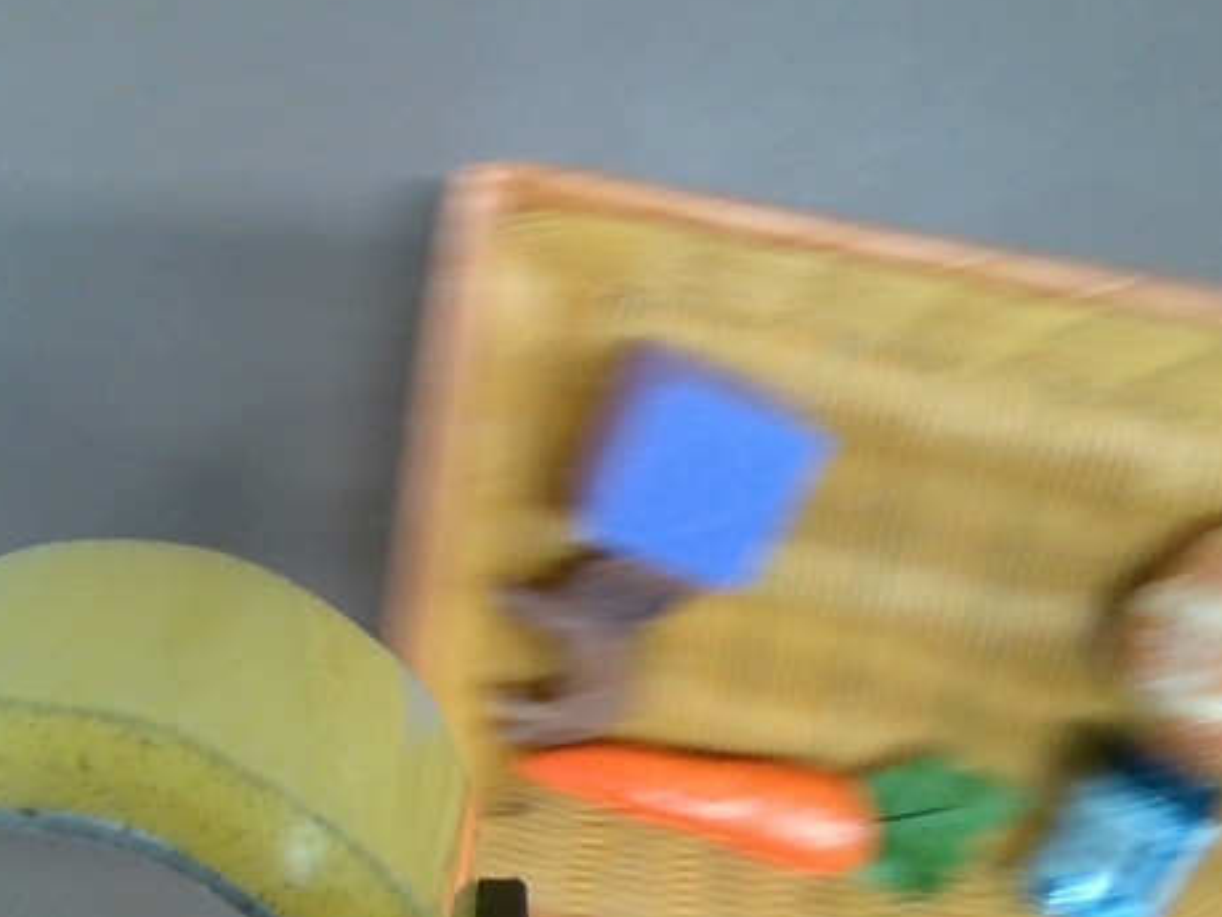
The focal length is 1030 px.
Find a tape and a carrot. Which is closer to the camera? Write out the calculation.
Tape: at (81, 713), depth ≈ 10.9 cm
Carrot: at (705, 806), depth ≈ 42.8 cm
Compare the depths: 10.9 < 42.8
Closer to the camera: tape
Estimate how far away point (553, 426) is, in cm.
40.1
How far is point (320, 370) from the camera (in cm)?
40.9
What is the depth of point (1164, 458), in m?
0.394
